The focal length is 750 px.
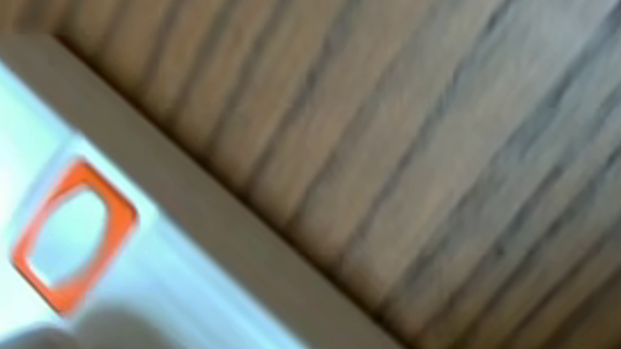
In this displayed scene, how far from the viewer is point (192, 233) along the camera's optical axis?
111mm

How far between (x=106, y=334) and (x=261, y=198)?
33 millimetres

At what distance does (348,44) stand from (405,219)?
2.7cm

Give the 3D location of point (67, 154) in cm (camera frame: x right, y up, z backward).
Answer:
(-3.8, 0.3, -11.7)

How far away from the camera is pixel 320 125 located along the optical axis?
117 millimetres

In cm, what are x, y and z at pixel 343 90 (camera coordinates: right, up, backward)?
(0.5, 1.3, -11.5)

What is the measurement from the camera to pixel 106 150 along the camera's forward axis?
11.8 cm

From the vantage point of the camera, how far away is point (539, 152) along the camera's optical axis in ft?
0.331

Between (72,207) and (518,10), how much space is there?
7.1 cm

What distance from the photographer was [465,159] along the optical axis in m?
0.106

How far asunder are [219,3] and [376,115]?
33mm

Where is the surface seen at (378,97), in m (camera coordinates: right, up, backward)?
(0.010, 0.011, -0.112)

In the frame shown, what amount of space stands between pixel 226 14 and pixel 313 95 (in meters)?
0.020

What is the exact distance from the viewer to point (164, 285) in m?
0.108

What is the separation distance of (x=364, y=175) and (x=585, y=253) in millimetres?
34

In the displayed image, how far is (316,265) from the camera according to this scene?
12.1 centimetres

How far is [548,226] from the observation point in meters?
0.101

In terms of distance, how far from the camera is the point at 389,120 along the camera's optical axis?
0.112 meters
